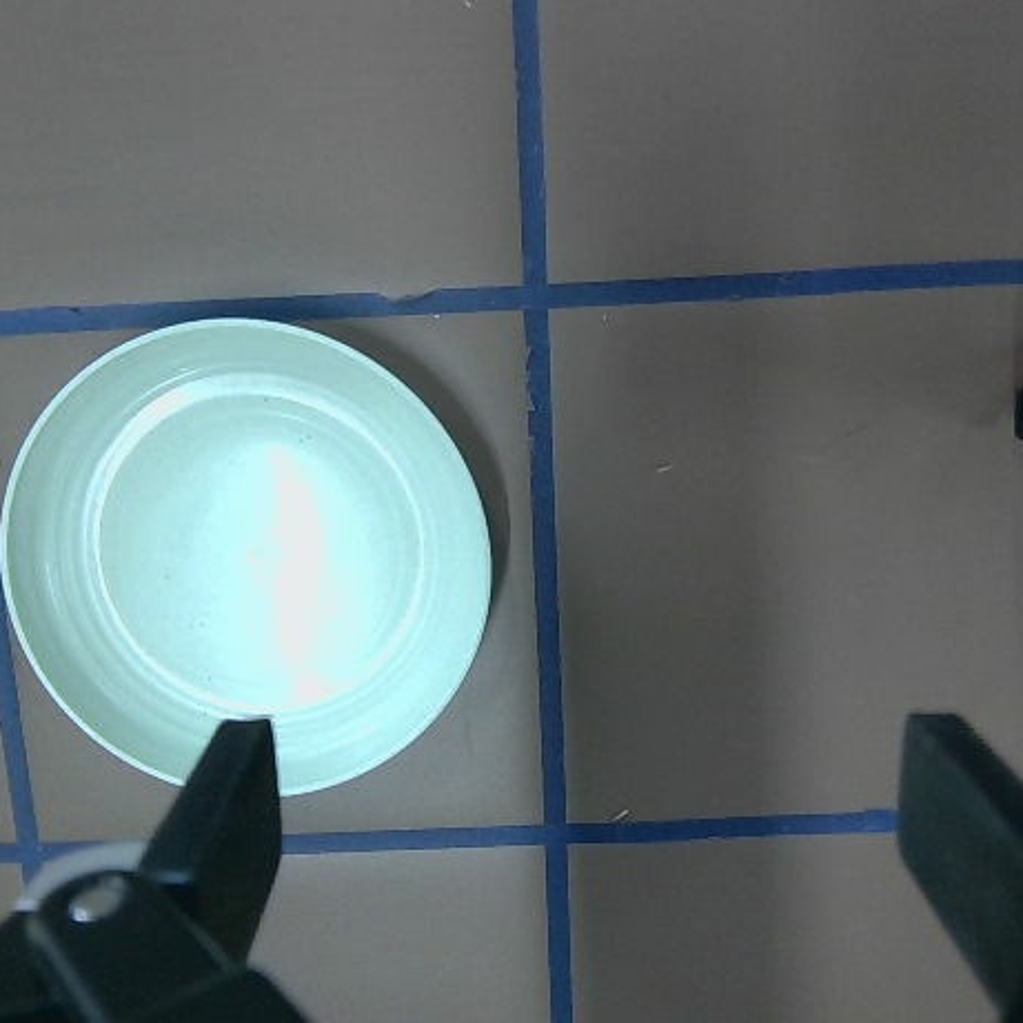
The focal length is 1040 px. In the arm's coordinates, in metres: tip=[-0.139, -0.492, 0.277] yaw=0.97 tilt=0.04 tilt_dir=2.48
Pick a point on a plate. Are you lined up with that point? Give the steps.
Plate: pixel (245, 533)
Going straight down, the gripper lands at: (553, 470)
Error right in the image ≈ -0.130 m
Error up in the image ≈ -0.025 m
Image right, in the arm's axes = (cos(yaw), sin(yaw)) = (cos(0.97), sin(0.97)) = (0.565, 0.825)
Image up, in the arm's axes = (-sin(yaw), cos(yaw)) = (-0.825, 0.565)
Move = error right · image right + error up · image up = -0.130 · (0.565, 0.825) + (-0.025) · (-0.825, 0.565) = (-0.053, -0.121) m
New position = tip + move = (-0.139, -0.492) + (-0.053, -0.121) = (-0.192, -0.613) m
Length of the move = √((-0.053)² + (-0.121)²) = 0.132 m
Lined up (within 0.02 m)? 0.132 ≥ 0.02, so no
